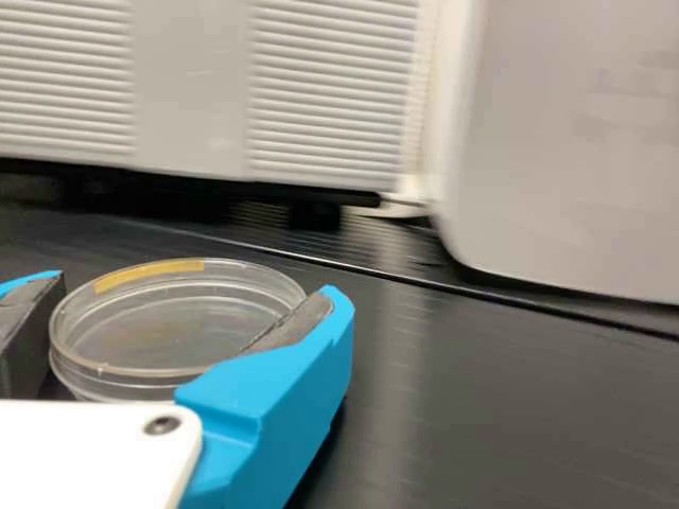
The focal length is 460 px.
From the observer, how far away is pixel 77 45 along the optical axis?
20.5cm

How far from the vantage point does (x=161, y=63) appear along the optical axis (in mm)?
209

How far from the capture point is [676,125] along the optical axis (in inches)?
6.84

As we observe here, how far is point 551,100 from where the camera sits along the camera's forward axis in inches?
6.97

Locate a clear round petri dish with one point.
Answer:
[160,330]

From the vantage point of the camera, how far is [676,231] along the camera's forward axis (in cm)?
18.7
